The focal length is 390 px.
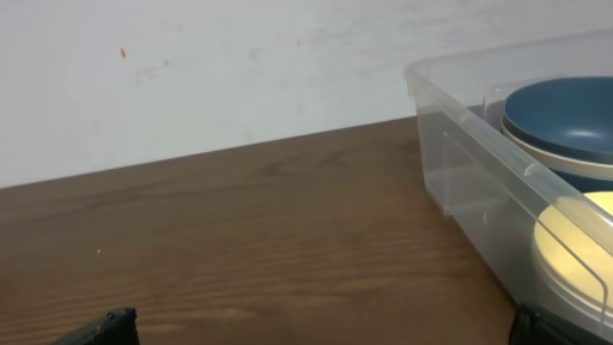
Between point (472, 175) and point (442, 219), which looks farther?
point (442, 219)

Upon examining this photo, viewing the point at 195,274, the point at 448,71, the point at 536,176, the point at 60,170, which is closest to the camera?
the point at 536,176

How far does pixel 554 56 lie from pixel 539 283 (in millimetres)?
282

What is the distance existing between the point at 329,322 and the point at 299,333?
2.5 centimetres

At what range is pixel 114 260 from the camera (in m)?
0.416

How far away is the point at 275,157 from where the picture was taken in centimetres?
57.3

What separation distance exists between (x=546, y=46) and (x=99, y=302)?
20.19 inches

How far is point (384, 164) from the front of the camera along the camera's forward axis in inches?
19.91

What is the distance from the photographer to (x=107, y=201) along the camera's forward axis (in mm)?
533

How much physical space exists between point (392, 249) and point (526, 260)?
13.4cm

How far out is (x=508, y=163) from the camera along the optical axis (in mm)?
219

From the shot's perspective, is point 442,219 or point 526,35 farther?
point 526,35

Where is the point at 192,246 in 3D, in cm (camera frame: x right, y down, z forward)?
(-12.2, 7.9, 41.6)

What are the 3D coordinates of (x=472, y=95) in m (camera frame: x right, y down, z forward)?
(0.178, -0.083, 0.416)

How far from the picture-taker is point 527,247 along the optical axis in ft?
0.785

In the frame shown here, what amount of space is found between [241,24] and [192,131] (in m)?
0.176

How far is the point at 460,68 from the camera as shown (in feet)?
1.320

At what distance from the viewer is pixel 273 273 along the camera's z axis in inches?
14.12

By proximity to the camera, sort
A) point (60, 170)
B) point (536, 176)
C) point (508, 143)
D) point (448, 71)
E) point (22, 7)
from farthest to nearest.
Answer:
1. point (60, 170)
2. point (22, 7)
3. point (448, 71)
4. point (508, 143)
5. point (536, 176)

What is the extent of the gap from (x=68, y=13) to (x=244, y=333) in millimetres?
472

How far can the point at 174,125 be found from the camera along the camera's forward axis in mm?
598

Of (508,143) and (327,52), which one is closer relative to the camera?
(508,143)

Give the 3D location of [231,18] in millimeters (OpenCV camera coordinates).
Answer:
(-101, -207, 533)
